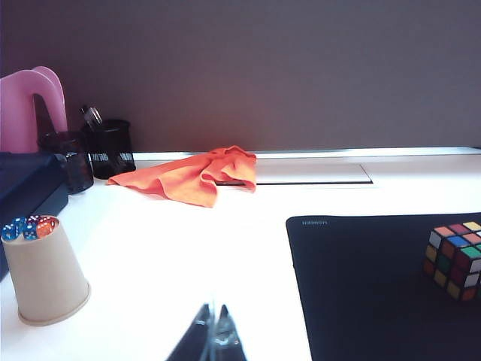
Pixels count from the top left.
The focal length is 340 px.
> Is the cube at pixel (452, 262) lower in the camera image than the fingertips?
No.
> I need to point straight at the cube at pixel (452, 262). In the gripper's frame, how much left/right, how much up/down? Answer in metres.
Right by 0.222 metres and down by 0.169 metres.
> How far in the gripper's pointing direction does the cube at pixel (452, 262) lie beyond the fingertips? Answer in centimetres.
21.0 centimetres.
